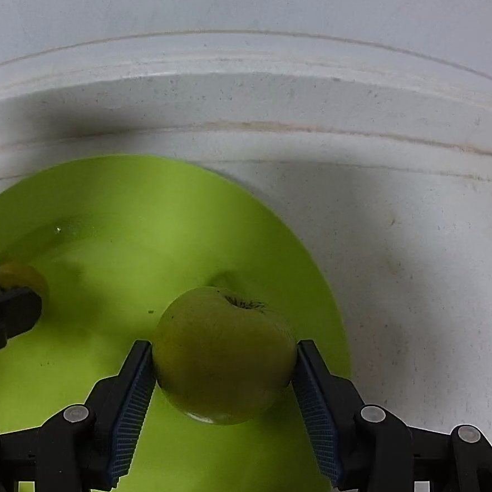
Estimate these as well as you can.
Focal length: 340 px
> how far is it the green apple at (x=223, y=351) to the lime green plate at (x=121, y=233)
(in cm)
9.3
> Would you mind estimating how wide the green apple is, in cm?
4.6
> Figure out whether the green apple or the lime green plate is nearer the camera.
green apple
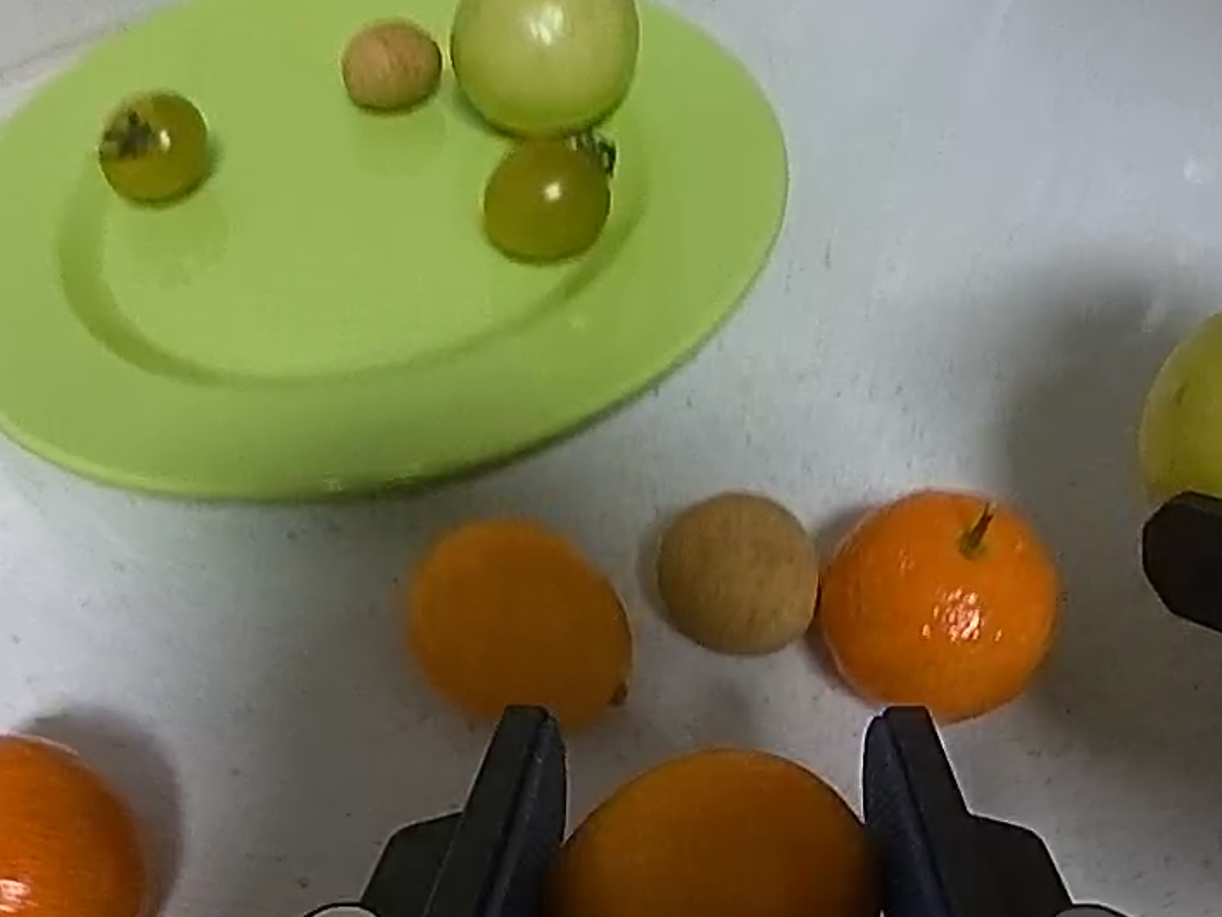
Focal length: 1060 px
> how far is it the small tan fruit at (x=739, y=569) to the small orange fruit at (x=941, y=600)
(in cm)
3.4
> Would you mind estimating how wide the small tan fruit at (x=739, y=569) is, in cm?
2.7
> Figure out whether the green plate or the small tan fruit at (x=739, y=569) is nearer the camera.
small tan fruit
